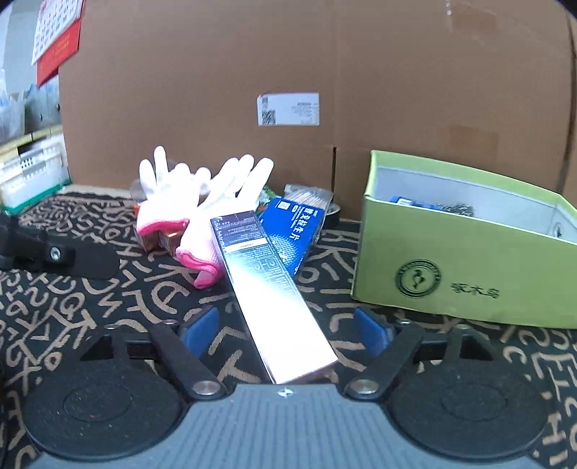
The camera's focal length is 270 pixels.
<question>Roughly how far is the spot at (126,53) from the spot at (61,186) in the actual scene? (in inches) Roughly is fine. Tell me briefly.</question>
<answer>Roughly 17 inches.</answer>
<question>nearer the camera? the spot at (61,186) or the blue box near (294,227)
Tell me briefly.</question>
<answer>The blue box near (294,227), I think.</answer>
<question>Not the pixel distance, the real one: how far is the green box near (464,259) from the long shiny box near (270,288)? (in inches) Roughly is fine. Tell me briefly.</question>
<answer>Around 5 inches, point to point.</answer>
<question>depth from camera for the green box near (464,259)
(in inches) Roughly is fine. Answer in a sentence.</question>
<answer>The depth is 6 inches.</answer>
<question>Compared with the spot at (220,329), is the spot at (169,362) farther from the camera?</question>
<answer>No.</answer>
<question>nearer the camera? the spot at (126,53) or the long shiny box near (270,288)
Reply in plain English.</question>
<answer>The long shiny box near (270,288), by the look of it.</answer>
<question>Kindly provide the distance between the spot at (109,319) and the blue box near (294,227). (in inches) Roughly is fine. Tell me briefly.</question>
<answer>Estimated: 7 inches.</answer>
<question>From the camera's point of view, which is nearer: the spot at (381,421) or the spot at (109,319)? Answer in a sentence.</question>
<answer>The closer one is the spot at (381,421).</answer>
